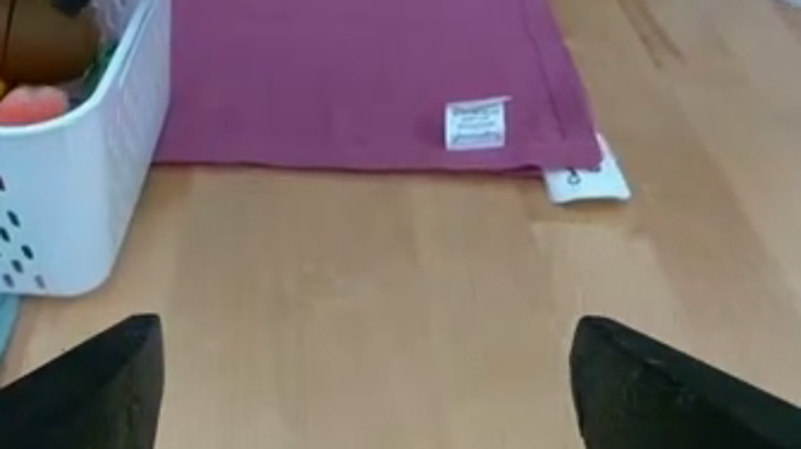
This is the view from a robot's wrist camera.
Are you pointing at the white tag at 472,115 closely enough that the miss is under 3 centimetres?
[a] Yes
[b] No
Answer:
[b]
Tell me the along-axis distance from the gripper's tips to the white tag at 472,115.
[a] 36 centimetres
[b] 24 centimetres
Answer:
[b]
